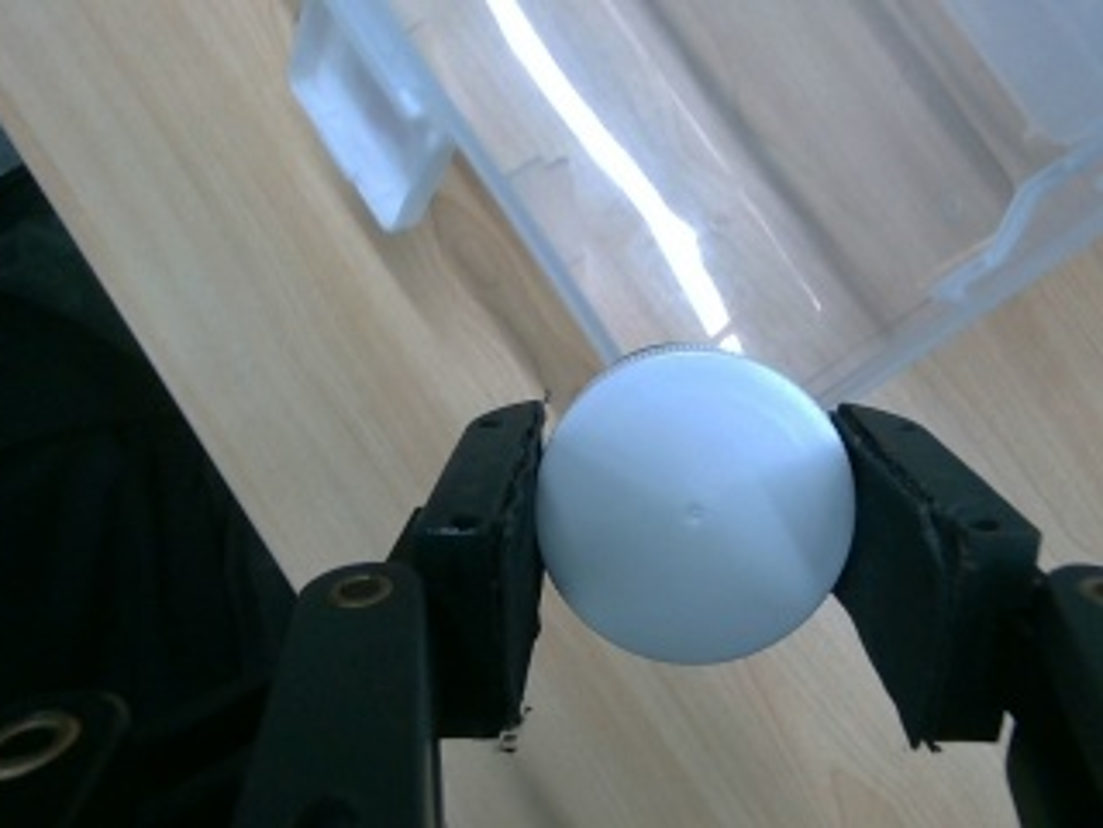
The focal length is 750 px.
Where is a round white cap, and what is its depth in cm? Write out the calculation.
Location: (697, 474)
Edge pixels: (539, 505), (853, 505)
Size in pixels = 853 - 539 = 314 px
Actual size ≈ 3.7 cm
Depth = focal length * actual size / size in pixels = 750 * 3.7 / 314 = 8.8 cm
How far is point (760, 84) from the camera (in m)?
0.301
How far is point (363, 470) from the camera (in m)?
0.292
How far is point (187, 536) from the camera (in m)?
0.357
